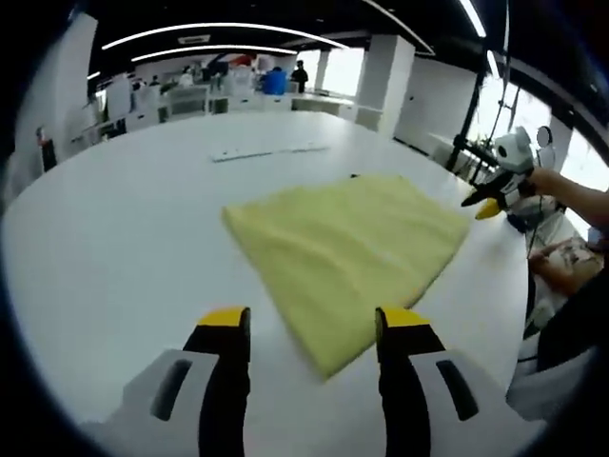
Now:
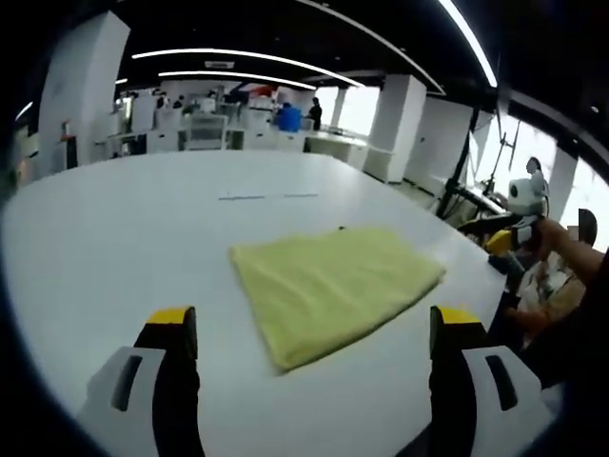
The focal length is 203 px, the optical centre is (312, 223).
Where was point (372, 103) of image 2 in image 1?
[357, 64]
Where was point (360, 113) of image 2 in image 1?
[345, 75]
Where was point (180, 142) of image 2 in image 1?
[161, 119]
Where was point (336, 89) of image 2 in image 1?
[318, 52]
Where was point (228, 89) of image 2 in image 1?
[206, 62]
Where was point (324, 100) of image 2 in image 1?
[307, 64]
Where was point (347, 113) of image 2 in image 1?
[332, 75]
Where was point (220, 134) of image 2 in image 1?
[202, 105]
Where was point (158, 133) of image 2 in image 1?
[137, 115]
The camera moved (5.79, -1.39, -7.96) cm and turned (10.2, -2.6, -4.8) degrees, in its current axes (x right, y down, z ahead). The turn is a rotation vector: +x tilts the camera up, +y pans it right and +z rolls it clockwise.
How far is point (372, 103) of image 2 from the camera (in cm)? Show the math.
Match in image 1: (357, 64)
Lens distortion: too large to triangulate
Estimated depth: about 484.5 cm
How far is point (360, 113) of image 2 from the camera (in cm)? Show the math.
Match in image 1: (345, 75)
Lens distortion: too large to triangulate
Estimated depth: about 519.8 cm
